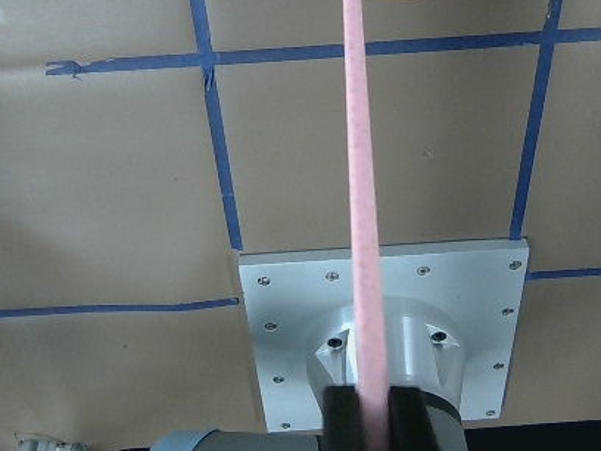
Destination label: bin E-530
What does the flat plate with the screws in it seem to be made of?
Silvery metal, perhaps aluminium
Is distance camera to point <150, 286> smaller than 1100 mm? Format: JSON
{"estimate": true}
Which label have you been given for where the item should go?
The item should go to bin E-530.
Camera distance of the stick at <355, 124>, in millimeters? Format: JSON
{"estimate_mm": 181}
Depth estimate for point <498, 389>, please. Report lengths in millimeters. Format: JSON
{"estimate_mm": 711}
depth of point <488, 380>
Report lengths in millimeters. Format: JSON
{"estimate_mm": 701}
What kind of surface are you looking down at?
It is a flat brownish surface marked with strips of tape, with a plate bolted onto it.
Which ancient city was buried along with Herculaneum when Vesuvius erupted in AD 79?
Pompeii
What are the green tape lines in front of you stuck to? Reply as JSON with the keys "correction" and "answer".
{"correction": "The tape lines are blue, not green.", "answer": "a flat brownish surface"}
